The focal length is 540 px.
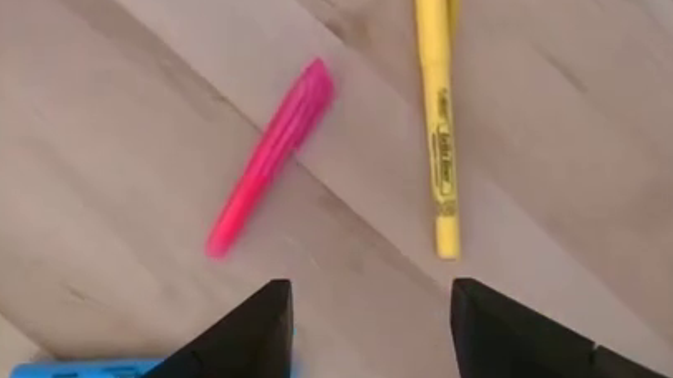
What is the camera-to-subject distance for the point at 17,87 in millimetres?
216

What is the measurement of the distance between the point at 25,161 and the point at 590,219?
0.763 feet

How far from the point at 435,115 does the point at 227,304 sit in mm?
116

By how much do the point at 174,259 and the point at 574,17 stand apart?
0.605 feet

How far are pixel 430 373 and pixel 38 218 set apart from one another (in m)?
0.179

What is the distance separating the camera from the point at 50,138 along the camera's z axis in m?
0.218

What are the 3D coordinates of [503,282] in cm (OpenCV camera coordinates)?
(6.9, 3.9, 22.1)

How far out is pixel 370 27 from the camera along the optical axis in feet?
0.682

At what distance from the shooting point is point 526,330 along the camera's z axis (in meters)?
0.080

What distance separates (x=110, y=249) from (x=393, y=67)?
0.457 ft

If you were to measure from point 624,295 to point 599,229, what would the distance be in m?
0.031

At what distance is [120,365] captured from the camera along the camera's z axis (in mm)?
224

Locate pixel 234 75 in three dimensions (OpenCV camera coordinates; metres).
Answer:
(-0.040, -0.044, 0.212)

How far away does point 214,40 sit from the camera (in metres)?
0.210

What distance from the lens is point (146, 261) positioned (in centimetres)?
22.5

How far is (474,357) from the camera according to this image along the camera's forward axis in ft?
0.304

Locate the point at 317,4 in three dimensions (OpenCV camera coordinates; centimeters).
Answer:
(-0.7, -7.0, 20.7)

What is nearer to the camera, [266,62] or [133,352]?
[266,62]

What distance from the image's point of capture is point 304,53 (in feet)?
0.690
